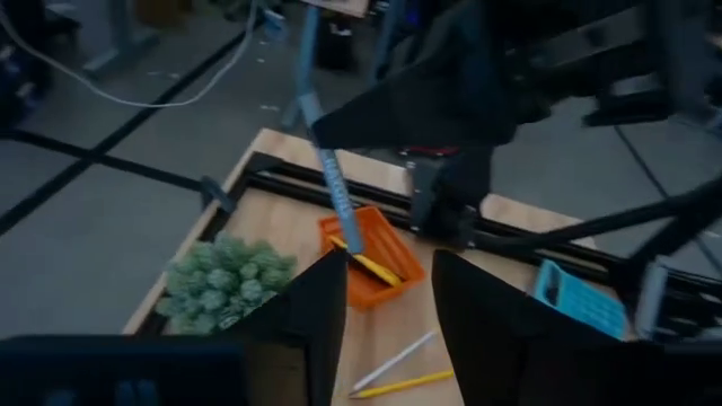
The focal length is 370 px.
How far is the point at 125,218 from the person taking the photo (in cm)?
153.3

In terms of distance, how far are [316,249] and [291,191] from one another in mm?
129

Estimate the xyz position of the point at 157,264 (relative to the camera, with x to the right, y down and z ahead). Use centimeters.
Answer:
(-80.3, 22.7, 141.6)

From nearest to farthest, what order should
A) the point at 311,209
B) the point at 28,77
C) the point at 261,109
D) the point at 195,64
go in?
the point at 311,209
the point at 28,77
the point at 261,109
the point at 195,64

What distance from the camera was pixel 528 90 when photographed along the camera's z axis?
0.500 ft

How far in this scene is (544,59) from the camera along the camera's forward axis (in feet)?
0.461

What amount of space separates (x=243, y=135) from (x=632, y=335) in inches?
80.22

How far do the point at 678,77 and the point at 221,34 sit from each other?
3493 mm

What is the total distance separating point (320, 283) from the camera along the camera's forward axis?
0.081 meters

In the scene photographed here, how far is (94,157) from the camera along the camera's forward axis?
174.3cm

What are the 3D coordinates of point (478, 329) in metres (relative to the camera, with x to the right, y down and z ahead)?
(0.024, 0.026, 0.075)

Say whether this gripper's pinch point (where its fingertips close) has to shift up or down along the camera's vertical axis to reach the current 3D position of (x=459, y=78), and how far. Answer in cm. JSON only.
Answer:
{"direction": "up", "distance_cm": 7.5}

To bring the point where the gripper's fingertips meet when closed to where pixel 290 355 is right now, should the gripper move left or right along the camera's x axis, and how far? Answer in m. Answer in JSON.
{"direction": "left", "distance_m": 0.020}

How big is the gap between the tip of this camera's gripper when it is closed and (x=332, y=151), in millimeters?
71

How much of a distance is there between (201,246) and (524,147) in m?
2.887

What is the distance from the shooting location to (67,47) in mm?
2304

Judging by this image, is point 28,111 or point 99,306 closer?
point 99,306

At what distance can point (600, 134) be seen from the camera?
340.5 centimetres

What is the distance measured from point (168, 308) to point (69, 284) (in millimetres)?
1235

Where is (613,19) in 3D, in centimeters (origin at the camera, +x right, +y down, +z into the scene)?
(7.8, -5.8, 11.3)

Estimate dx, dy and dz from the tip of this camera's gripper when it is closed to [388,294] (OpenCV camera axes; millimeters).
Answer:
(27, 111, 425)

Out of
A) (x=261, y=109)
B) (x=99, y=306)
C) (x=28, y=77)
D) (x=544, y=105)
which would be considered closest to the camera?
(x=544, y=105)

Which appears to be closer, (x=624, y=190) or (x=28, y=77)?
(x=28, y=77)

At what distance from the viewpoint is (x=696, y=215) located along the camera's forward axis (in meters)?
0.570

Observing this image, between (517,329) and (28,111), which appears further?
(28,111)

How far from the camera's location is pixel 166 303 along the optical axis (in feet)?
1.263

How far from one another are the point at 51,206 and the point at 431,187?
63.40 inches
